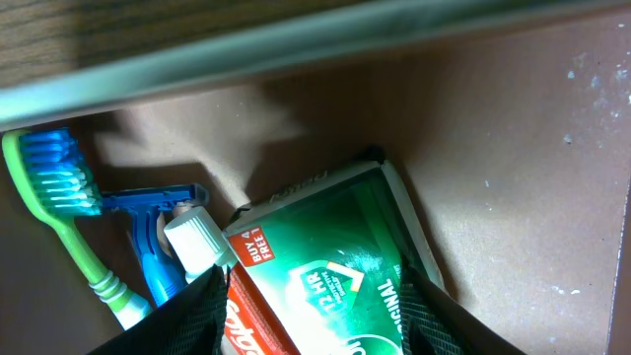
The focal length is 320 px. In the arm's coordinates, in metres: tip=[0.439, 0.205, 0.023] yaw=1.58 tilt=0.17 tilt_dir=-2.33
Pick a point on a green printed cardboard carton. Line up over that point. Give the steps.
Green printed cardboard carton: pixel (325, 256)
Going straight down, the gripper lands at: (312, 288)
Error right in the picture ≈ 0.004 m
Error up in the picture ≈ 0.011 m
Picture right, in the arm's axes = (cos(yaw), sin(yaw)) = (cos(1.58), sin(1.58)) = (-0.009, 1.000)
Picture up, in the arm's axes = (-sin(yaw), cos(yaw)) = (-1.000, -0.009)
Move = error right · picture right + error up · picture up = 0.004 · (-0.009, 1.000) + 0.011 · (-1.000, -0.009) = (-0.011, 0.004) m
New position = tip + move = (0.439, 0.205) + (-0.011, 0.004) = (0.428, 0.209) m
Distance to move = √((-0.011)² + 0.004²) = 0.012 m
Lined up before the move (within 0.02 m)? 0.012 < 0.02, so yes
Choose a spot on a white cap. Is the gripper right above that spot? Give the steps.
White cap: pixel (197, 242)
Going straight down, the gripper lands at: (312, 288)
Error right in the picture ≈ -0.041 m
Error up in the picture ≈ 0.006 m
Picture right, in the arm's axes = (cos(yaw), sin(yaw)) = (cos(1.58), sin(1.58)) = (-0.009, 1.000)
Picture up, in the arm's axes = (-sin(yaw), cos(yaw)) = (-1.000, -0.009)
Move = error right · picture right + error up · picture up = -0.041 · (-0.009, 1.000) + 0.006 · (-1.000, -0.009) = (-0.006, -0.041) m
New position = tip + move = (0.439, 0.205) + (-0.006, -0.041) = (0.433, 0.164) m
Distance to move = √((-0.006)² + (-0.041)²) = 0.041 m
Lined up (within 0.02 m)? 0.041 ≥ 0.02, so no
